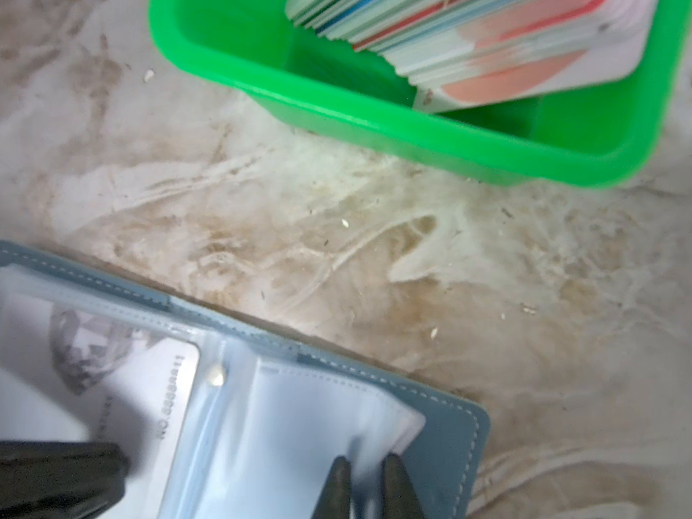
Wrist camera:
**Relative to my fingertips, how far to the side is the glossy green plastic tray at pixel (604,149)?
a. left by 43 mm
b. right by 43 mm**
b. right by 43 mm

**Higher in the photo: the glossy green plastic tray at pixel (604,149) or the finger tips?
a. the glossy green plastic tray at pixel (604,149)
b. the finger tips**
a. the glossy green plastic tray at pixel (604,149)

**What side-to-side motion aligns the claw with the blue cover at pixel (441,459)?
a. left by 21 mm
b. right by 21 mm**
b. right by 21 mm

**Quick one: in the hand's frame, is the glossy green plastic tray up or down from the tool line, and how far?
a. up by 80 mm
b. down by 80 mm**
a. up by 80 mm

